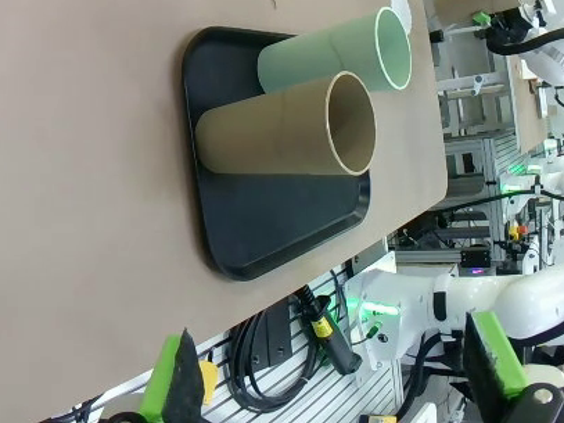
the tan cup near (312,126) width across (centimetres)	7.2
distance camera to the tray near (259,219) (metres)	0.548
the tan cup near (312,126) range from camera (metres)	0.387
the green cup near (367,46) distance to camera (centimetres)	47.7
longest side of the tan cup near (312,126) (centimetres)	16.7
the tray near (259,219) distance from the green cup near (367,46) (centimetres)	22.2
